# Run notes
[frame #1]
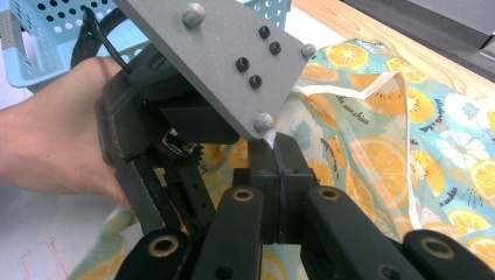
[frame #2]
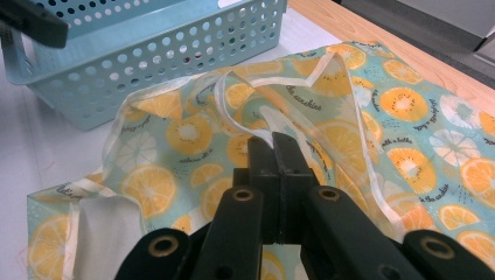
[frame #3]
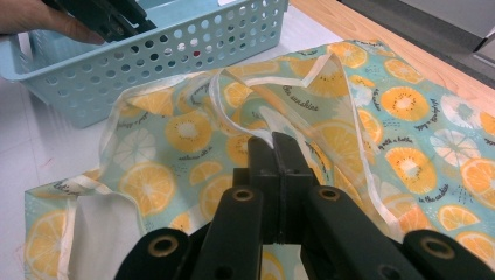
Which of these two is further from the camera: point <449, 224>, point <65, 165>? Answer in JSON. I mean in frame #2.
{"result": "point <65, 165>"}
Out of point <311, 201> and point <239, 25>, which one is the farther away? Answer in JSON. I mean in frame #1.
{"result": "point <239, 25>"}
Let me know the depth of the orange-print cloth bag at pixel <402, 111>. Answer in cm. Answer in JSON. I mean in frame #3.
{"result_cm": 26.6}
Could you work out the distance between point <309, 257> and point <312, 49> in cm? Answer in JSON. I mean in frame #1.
{"result_cm": 8.6}
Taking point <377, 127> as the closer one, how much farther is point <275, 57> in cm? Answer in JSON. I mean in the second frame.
{"result_cm": 7.6}
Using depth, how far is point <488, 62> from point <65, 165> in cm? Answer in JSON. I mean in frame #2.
{"result_cm": 184.7}
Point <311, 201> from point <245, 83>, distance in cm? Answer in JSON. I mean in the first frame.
{"result_cm": 4.8}
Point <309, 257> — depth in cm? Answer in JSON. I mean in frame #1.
{"result_cm": 7.3}
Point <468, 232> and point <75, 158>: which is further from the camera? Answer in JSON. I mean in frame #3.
{"result": "point <75, 158>"}
